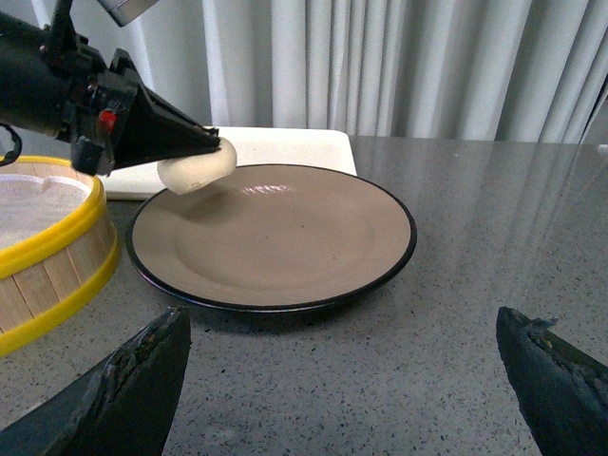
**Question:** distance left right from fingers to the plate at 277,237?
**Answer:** left by 3.2 cm

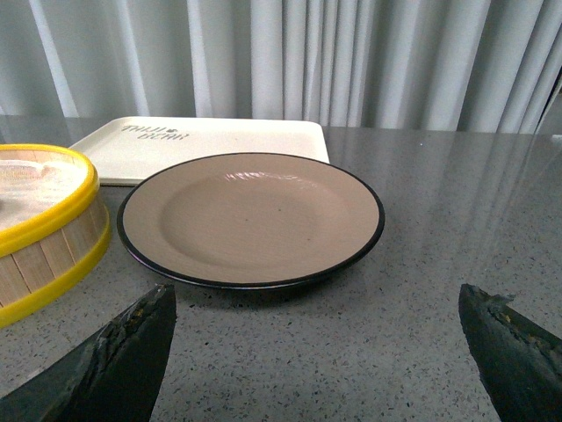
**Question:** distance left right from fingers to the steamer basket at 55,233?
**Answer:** left by 17.3 cm

